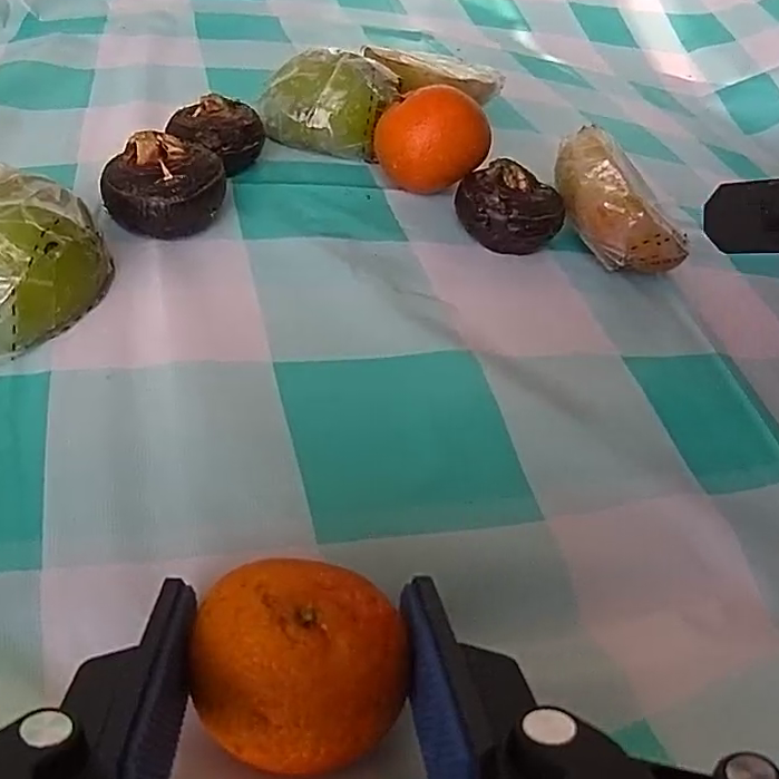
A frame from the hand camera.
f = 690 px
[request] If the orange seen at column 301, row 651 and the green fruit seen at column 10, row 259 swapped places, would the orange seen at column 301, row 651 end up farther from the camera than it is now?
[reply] Yes
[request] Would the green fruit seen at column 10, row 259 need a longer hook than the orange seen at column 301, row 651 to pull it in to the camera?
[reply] Yes
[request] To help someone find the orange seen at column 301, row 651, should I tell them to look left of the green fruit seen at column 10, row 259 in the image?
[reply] No
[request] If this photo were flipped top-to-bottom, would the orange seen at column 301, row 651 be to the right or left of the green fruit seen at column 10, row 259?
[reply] Right
